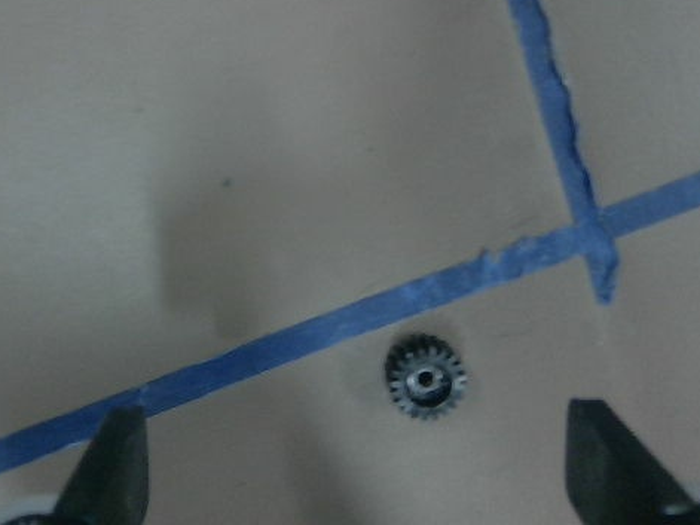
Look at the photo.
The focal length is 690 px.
left or right from the fingertips to the small black gear: right
the small black gear depth along approach from the jaw tips: 0.04 metres
